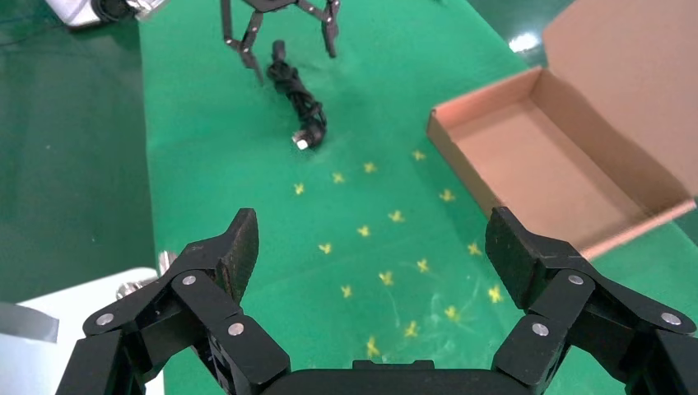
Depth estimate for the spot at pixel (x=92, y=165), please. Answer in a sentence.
The z-distance from the camera to the spot at pixel (x=92, y=165) is 1332 mm.
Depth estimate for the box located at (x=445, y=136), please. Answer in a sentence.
The z-distance from the camera to the box located at (x=445, y=136) is 448 mm.
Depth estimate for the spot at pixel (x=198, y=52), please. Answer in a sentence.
The z-distance from the camera to the spot at pixel (x=198, y=52) is 597 mm.
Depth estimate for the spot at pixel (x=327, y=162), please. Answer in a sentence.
The z-distance from the camera to the spot at pixel (x=327, y=162) is 475 mm.
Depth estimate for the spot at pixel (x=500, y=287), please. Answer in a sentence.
The z-distance from the camera to the spot at pixel (x=500, y=287) is 387 mm.
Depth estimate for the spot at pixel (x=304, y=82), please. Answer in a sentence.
The z-distance from the camera to the spot at pixel (x=304, y=82) is 554 mm.
